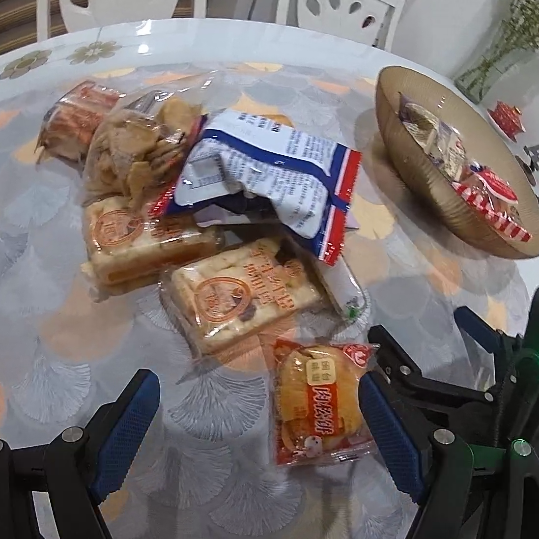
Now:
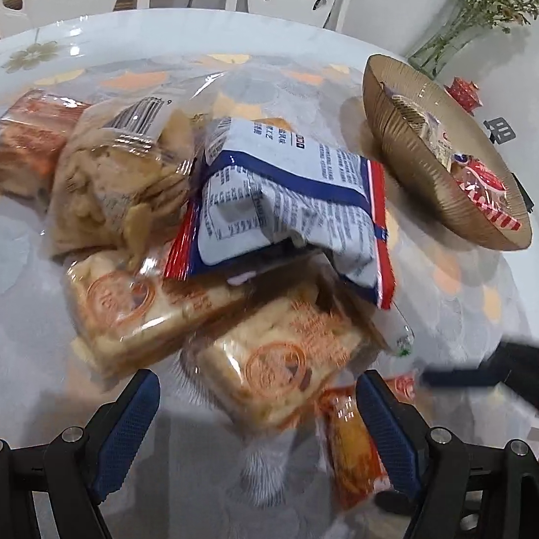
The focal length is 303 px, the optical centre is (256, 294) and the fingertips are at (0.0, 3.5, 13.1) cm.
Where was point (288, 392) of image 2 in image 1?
[229, 318]
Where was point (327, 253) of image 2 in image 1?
[270, 204]
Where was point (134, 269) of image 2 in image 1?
[132, 209]
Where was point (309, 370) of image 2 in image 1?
[253, 306]
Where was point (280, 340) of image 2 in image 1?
[232, 276]
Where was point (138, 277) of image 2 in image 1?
[135, 215]
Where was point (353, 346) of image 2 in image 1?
[304, 300]
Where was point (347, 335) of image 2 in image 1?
[300, 289]
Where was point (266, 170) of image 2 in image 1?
[235, 143]
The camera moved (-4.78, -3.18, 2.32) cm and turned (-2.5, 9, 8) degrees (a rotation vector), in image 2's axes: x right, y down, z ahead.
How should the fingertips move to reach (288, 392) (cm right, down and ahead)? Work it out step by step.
In image 1: (229, 318)
Lens distortion: small
With the camera's turn undone = (229, 318) rotated by (2.5, -9, -8) degrees = (183, 312)
Disparity in x = 183 - 288 = -105 px
Pixels from centre = 183 - 256 = -73 px
Depth = (focal length · move right - pixels from centre · move ahead) / disparity = (303 · (-4.78) - (-73) · 2.32) / (-105) = (-1448.34 - (-169.36)) / (-105) = -1278.98 / (-105) = 12.2 cm
Right of the camera ≈ 1.4 cm
Down from the camera ≈ 4.2 cm
From the fingertips = (right, down, depth) - fingertips = (1.4, 4.2, 12.2) - (0.0, 3.5, 13.1) = (1.4, 0.7, -0.9) cm
Would the fingertips close on that exact spot? yes
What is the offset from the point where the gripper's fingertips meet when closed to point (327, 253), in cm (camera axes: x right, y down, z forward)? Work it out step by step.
In image 1: (270, 204)
Lens distortion: small
With the camera's turn undone = (270, 204) rotated by (2.5, -9, -8) degrees = (208, 191)
Disparity in x = 208 - 327 = -119 px
Pixels from centre = 208 - 256 = -48 px
Depth = (focal length · move right - pixels from centre · move ahead) / disparity = (303 · (-4.78) - (-48) · 2.32) / (-119) = (-1448.34 - (-111.36)) / (-119) = -1336.98 / (-119) = 11.2 cm
Right of the camera ≈ 2.8 cm
Down from the camera ≈ -1.6 cm
From the fingertips = (right, down, depth) - fingertips = (2.8, -1.6, 11.2) - (0.0, 3.5, 13.1) = (2.8, -5.1, -1.9) cm
Would the fingertips close on that exact spot? no
